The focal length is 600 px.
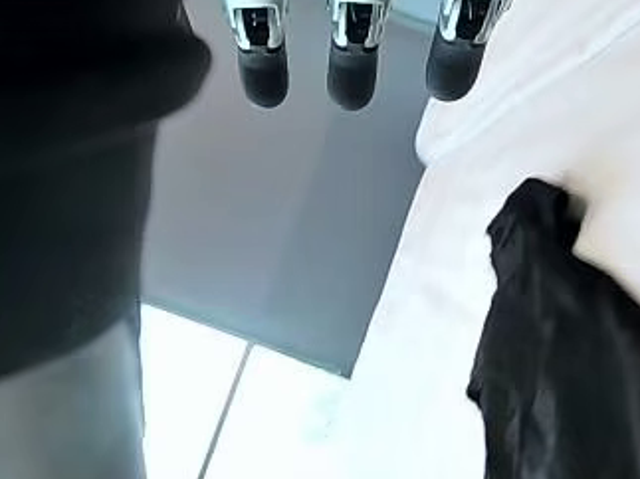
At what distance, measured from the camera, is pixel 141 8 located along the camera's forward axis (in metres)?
0.058

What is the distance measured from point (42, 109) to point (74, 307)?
0.88 inches

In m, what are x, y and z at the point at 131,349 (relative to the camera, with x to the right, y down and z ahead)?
(-0.024, 0.014, 0.078)

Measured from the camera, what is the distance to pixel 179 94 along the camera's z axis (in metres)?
0.065

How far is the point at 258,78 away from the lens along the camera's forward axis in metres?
0.178

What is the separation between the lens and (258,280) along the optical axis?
1.547 metres

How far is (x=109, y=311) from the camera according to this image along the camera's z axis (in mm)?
69

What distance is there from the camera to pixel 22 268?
6.1cm

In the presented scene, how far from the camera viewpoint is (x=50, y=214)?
60 mm

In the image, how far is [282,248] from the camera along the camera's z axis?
152.8 cm

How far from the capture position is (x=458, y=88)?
0.577 ft

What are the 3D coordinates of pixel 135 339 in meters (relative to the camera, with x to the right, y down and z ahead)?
(-0.024, 0.013, 0.078)

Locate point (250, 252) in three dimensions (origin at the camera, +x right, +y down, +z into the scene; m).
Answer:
(-0.179, 0.033, 1.534)

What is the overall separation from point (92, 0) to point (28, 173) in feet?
0.057
